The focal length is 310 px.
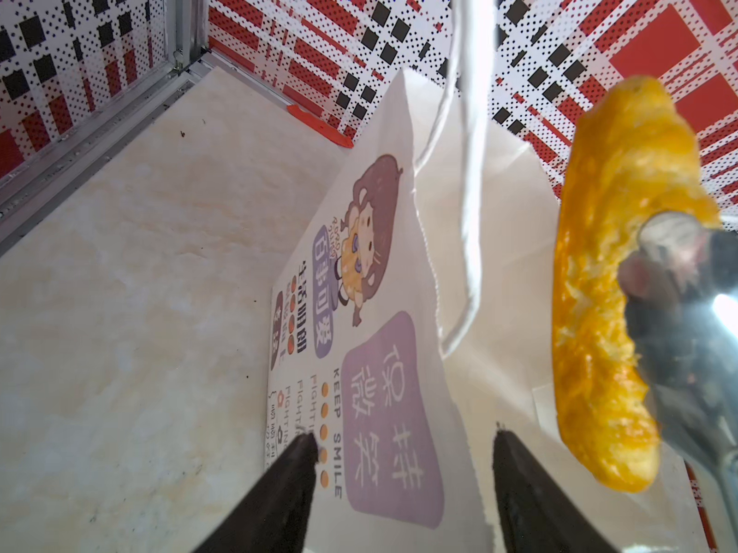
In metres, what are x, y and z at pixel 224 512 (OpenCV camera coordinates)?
(-0.118, 0.184, 0.277)

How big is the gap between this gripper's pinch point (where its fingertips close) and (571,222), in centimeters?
8.8

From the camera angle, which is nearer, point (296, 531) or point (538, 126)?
point (296, 531)

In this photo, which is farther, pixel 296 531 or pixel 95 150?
pixel 95 150

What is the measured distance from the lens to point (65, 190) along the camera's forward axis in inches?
13.20

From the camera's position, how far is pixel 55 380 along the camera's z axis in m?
0.271

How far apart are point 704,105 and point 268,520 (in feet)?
2.050

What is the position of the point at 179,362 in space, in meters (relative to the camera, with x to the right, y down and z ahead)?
(-0.170, 0.073, 0.307)

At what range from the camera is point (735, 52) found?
32.1cm

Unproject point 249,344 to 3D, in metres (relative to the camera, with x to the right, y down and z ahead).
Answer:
(-0.120, 0.065, 0.338)

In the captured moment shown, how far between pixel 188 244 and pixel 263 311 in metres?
0.101

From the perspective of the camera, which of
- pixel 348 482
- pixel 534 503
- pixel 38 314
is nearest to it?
pixel 534 503

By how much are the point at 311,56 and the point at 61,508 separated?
530mm

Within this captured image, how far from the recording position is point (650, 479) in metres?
0.089

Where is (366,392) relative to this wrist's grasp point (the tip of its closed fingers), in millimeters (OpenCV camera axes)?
(-11, -10, 24)

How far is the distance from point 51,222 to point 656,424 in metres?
0.440

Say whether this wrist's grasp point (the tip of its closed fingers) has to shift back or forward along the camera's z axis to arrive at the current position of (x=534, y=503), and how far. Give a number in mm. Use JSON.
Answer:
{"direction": "back", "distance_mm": 30}

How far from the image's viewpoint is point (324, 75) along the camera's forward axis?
49.6cm

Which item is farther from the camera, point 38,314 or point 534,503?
point 38,314

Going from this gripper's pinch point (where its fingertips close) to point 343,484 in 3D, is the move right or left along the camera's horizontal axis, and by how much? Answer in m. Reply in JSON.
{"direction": "left", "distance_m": 0.020}

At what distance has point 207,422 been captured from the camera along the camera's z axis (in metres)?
0.298

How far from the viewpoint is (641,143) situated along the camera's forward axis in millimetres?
85

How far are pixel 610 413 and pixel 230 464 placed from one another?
30.3 centimetres

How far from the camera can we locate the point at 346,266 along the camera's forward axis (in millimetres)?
148

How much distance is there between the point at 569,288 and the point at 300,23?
1.675 ft

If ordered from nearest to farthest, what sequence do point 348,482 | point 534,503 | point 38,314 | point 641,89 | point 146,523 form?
point 534,503 < point 641,89 < point 348,482 < point 146,523 < point 38,314

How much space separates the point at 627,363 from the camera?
0.087m
